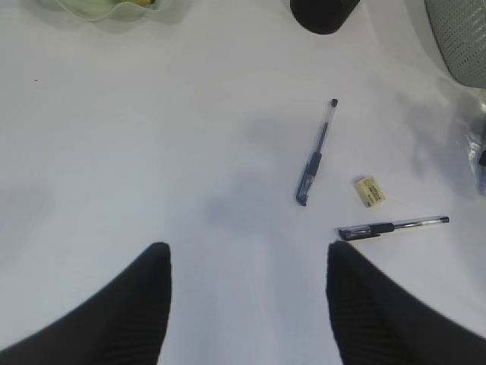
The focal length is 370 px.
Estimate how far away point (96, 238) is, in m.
0.342
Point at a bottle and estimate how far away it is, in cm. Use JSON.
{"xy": [321, 17], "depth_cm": 48.2}
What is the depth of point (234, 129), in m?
0.420
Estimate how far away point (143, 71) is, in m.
0.414
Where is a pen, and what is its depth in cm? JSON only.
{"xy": [365, 231], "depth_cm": 41.5}
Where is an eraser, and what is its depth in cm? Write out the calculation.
Location: (370, 193)
Endpoints: (362, 177), (376, 203)
Apparent span = sqrt((376 - 362)**2 + (203 - 177)**2) = 30 px
Real span ~ 3.3 cm
Depth = focal length * real span / apparent span = 370 * 3.3 / 30 = 40.7 cm
